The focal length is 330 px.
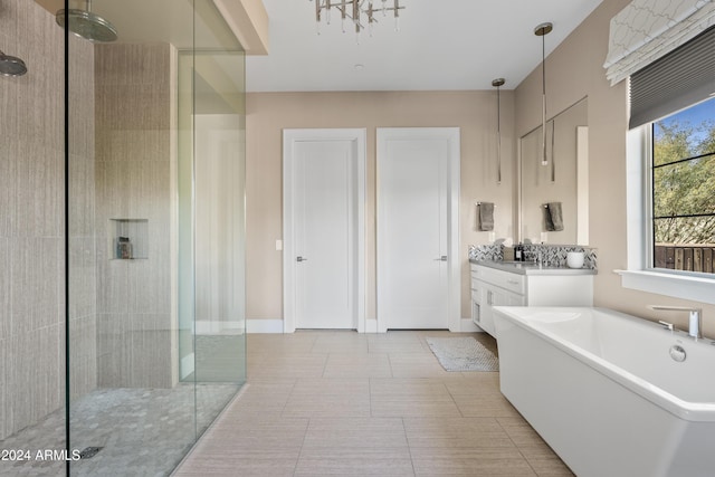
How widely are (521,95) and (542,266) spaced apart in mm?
1991

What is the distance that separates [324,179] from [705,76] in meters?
3.08

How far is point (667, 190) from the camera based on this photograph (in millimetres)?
2061

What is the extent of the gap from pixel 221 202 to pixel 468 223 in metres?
2.76

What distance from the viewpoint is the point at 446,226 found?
384 centimetres

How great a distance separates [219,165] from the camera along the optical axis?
2.09 metres

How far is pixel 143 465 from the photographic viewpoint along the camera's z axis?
142 centimetres

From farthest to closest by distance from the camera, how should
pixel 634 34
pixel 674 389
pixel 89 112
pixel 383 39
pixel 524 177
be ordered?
pixel 524 177, pixel 383 39, pixel 634 34, pixel 674 389, pixel 89 112

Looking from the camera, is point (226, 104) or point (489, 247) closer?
point (226, 104)

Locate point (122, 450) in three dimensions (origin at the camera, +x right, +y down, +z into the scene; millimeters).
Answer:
(-936, 845, 1305)

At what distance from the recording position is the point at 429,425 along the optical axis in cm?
195

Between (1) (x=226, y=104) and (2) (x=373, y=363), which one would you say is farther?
(2) (x=373, y=363)

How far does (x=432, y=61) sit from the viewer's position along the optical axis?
3.20m

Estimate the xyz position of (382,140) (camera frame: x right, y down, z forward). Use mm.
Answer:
(291, -1139, 3797)

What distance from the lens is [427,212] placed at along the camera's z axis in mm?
3852

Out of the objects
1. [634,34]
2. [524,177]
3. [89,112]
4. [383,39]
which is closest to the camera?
[89,112]

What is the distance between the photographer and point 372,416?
2053 mm

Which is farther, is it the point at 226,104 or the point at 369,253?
the point at 369,253

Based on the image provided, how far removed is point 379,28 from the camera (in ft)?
8.84

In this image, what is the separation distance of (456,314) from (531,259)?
101 cm

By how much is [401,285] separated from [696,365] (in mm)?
2525

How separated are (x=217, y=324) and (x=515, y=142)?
11.9 feet

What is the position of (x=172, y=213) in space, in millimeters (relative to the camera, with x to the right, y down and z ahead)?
(-950, -126, 1684)
